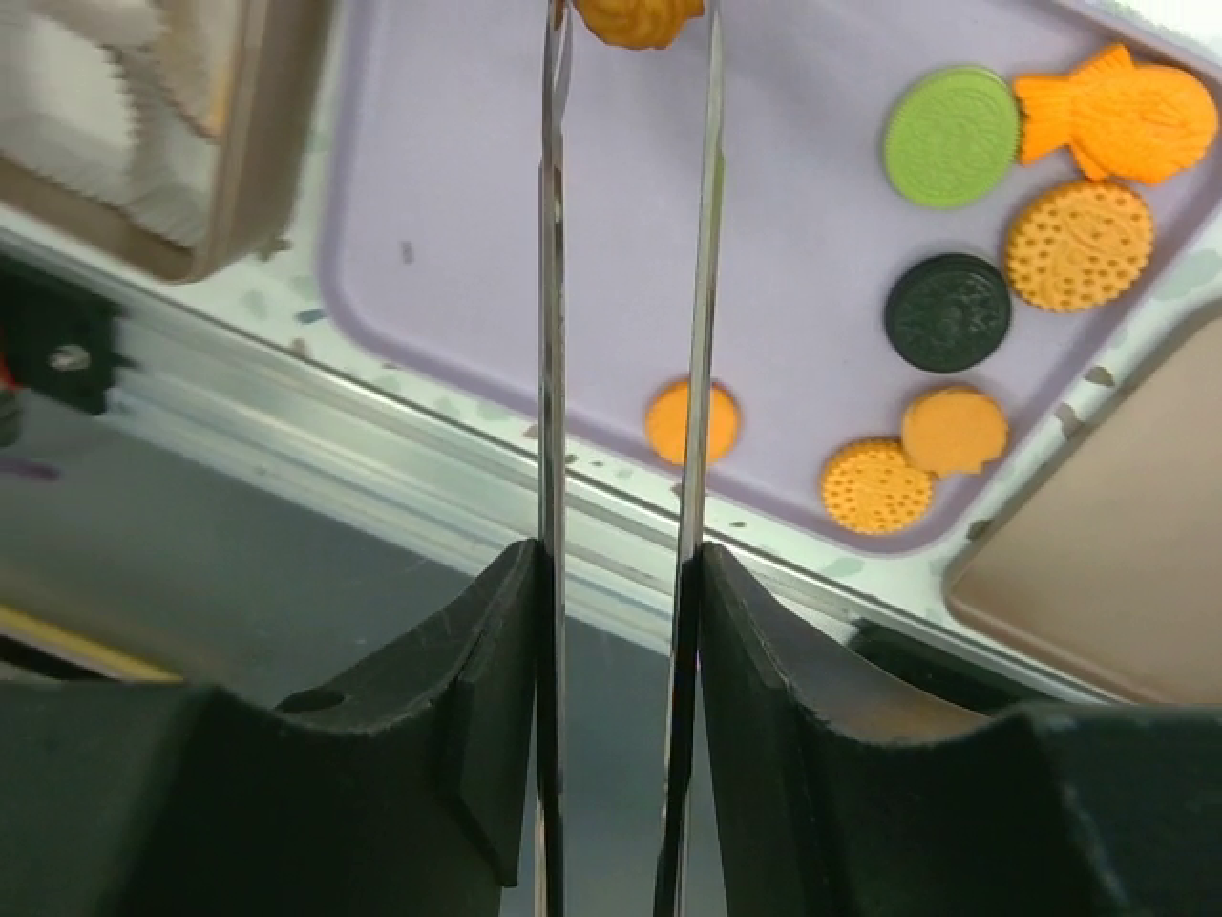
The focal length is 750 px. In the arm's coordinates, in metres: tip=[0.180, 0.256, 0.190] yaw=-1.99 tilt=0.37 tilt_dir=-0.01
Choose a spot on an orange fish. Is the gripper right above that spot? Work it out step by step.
Orange fish: pixel (1135, 123)
Where the gripper would land: (692, 282)
Error right in the picture ~ 0.141 m
Error up in the picture ~ 0.065 m
Picture right, in the arm's axes = (cos(yaw), sin(yaw)) = (cos(-1.99), sin(-1.99)) = (-0.407, -0.913)
Picture up, in the arm's axes = (-sin(yaw), cos(yaw)) = (0.913, -0.407)
Move = error right * picture right + error up * picture up = 0.141 * (-0.407, -0.913) + 0.065 * (0.913, -0.407) = (0.002, -0.155) m
Target = tip + move = (0.180, 0.256) + (0.002, -0.155) = (0.182, 0.101) m
Length of the move = sqrt(0.002**2 + (-0.155)**2) = 0.155 m
Lined up (within 0.02 m)? 0.155 >= 0.02, so no
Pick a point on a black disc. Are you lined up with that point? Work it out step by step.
Black disc: pixel (948, 306)
Where the gripper would land: (692, 282)
Error right in the picture ~ 0.098 m
Error up in the picture ~ 0.000 m
Picture right, in the arm's axes = (cos(yaw), sin(yaw)) = (cos(-1.99), sin(-1.99)) = (-0.407, -0.913)
Picture up, in the arm's axes = (-sin(yaw), cos(yaw)) = (0.913, -0.407)
Move = error right * picture right + error up * picture up = 0.098 * (-0.407, -0.913) + 0.000 * (0.913, -0.407) = (-0.040, -0.089) m
Target = tip + move = (0.180, 0.256) + (-0.040, -0.089) = (0.140, 0.167) m
Length of the move = sqrt((-0.040)**2 + (-0.089)**2) = 0.098 m
Lined up (within 0.02 m)? 0.098 >= 0.02, so no
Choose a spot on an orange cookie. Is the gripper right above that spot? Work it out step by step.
Orange cookie: pixel (1079, 247)
Where the gripper would land: (692, 282)
Error right in the picture ~ 0.138 m
Error up in the picture ~ 0.024 m
Picture right, in the arm's axes = (cos(yaw), sin(yaw)) = (cos(-1.99), sin(-1.99)) = (-0.407, -0.913)
Picture up, in the arm's axes = (-sin(yaw), cos(yaw)) = (0.913, -0.407)
Move = error right * picture right + error up * picture up = 0.138 * (-0.407, -0.913) + 0.024 * (0.913, -0.407) = (-0.034, -0.136) m
Target = tip + move = (0.180, 0.256) + (-0.034, -0.136) = (0.146, 0.120) m
Length of the move = sqrt((-0.034)**2 + (-0.136)**2) = 0.140 m
Lined up (within 0.02 m)? 0.140 >= 0.02, so no
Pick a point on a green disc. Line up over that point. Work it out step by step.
Green disc: pixel (957, 125)
Where the gripper would land: (692, 282)
Error right in the picture ~ 0.088 m
Error up in the picture ~ 0.062 m
Picture right, in the arm's axes = (cos(yaw), sin(yaw)) = (cos(-1.99), sin(-1.99)) = (-0.407, -0.913)
Picture up, in the arm's axes = (-sin(yaw), cos(yaw)) = (0.913, -0.407)
Move = error right * picture right + error up * picture up = 0.088 * (-0.407, -0.913) + 0.062 * (0.913, -0.407) = (0.021, -0.106) m
Target = tip + move = (0.180, 0.256) + (0.021, -0.106) = (0.201, 0.150) m
Length of the move = sqrt(0.021**2 + (-0.106)**2) = 0.108 m
Lined up before the move (within 0.02 m)? 0.108 >= 0.02, so no
